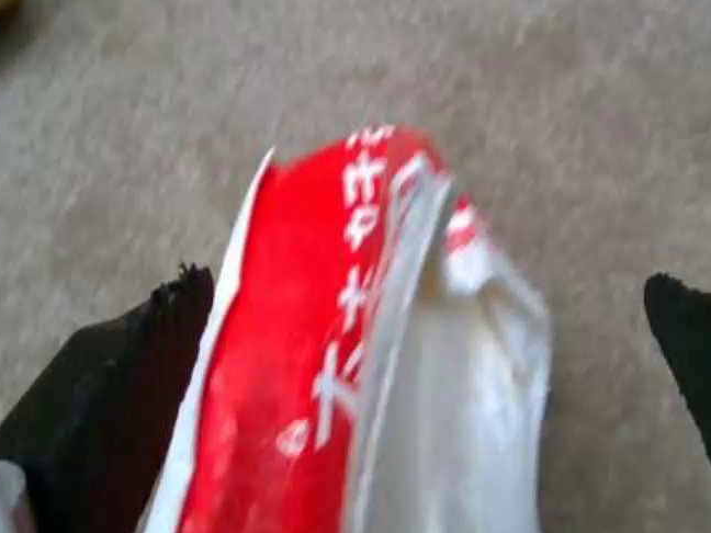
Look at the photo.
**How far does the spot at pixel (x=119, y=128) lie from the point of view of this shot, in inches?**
I'd estimate 8.7 in.

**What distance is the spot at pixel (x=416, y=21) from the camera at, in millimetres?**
The camera is 236 mm from the spot at pixel (x=416, y=21).

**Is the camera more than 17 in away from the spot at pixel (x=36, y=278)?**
no

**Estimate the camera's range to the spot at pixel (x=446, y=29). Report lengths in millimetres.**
Close to 231 mm.

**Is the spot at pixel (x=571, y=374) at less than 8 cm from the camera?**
no

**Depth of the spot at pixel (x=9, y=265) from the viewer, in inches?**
The camera is 7.6 in from the spot at pixel (x=9, y=265).

